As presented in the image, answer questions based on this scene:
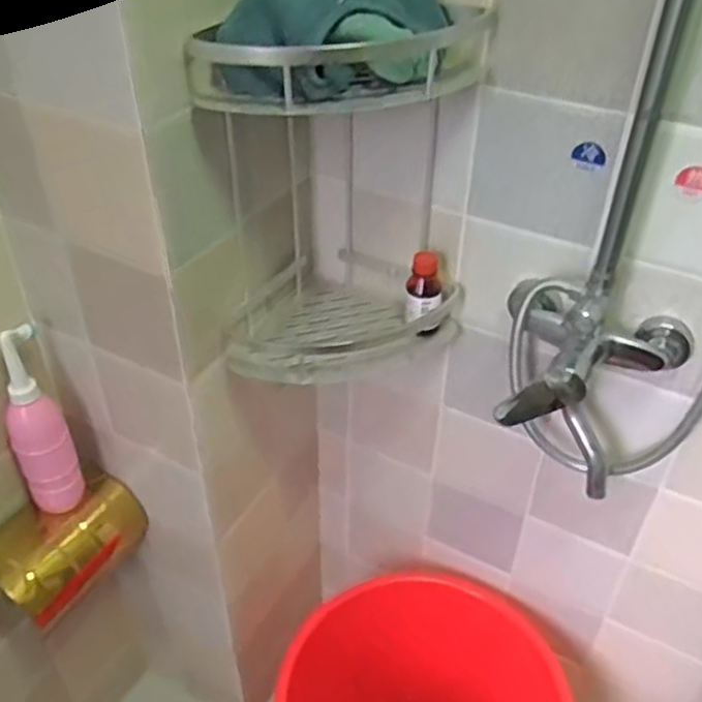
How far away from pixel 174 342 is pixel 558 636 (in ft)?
2.693

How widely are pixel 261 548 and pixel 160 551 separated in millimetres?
153

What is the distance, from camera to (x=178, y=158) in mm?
685

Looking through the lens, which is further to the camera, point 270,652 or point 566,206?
point 270,652

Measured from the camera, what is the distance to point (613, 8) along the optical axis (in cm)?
63.9

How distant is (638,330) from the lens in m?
0.795

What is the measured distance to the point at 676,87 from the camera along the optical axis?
2.117ft

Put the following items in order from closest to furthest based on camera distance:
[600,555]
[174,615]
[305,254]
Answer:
1. [305,254]
2. [600,555]
3. [174,615]

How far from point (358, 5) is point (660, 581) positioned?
0.839 m

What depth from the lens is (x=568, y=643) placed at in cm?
119.2

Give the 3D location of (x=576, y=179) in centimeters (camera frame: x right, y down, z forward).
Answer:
(23.0, -17.5, 74.1)

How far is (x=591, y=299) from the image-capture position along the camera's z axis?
2.362 feet

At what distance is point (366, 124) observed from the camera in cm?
81.9

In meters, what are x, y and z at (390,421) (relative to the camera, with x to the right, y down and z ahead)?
(0.059, 0.106, 1.103)

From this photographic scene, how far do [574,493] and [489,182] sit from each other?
0.451 m

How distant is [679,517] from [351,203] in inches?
22.71

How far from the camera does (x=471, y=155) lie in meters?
0.785

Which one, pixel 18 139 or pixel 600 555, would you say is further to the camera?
pixel 600 555

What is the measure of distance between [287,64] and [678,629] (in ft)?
3.065

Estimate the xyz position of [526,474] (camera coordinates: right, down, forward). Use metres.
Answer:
(0.245, 0.171, 1.016)

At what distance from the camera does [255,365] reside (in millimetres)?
851

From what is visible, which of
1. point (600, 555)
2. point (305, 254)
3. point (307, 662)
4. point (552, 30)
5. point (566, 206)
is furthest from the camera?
point (307, 662)

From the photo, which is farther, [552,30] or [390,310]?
[390,310]
